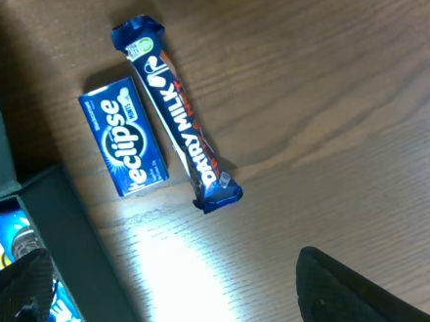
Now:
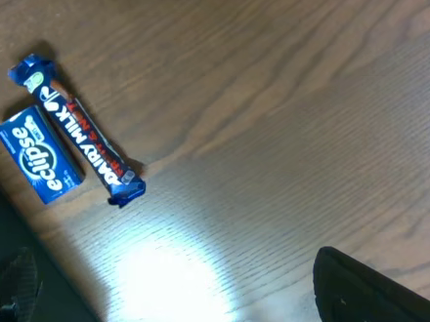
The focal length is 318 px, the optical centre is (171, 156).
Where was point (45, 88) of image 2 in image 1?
[153, 58]
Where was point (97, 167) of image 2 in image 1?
[196, 163]
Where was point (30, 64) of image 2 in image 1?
[135, 27]
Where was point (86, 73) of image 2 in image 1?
[192, 50]
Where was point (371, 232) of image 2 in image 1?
out of view
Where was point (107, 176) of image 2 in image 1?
[206, 175]
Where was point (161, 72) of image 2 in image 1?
[278, 64]
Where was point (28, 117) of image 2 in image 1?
[124, 90]
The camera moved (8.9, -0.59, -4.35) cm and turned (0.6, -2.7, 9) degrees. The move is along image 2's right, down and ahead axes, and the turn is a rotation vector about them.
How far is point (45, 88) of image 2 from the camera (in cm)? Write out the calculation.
In image 1: (153, 58)
Lens distortion: small
Corrected for the turn = (153, 58) rotated by (-0.6, 2.7, -9) degrees = (153, 65)
Disparity in x = 153 - 45 = 108 px
Pixels from centre = 153 - 171 = -18 px
Depth = (focal length * move right - pixels from centre * move ahead) / disparity = (318 * 8.9 - (-18) * (-4.35)) / 108 = (2830.2 - 78.3) / 108 = 2751.9 / 108 = 25.5 cm
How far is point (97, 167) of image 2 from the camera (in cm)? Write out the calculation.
In image 1: (196, 163)
Lens distortion: small
Corrected for the turn = (196, 163) rotated by (-0.6, 2.7, -9) degrees = (212, 161)
Disparity in x = 212 - 97 = 115 px
Pixels from centre = 212 - 171 = 41 px
Depth = (focal length * move right - pixels from centre * move ahead) / disparity = (318 * 8.9 - 41 * (-4.35)) / 115 = (2830.2 - (-178.35)) / 115 = 3008.55 / 115 = 26.2 cm
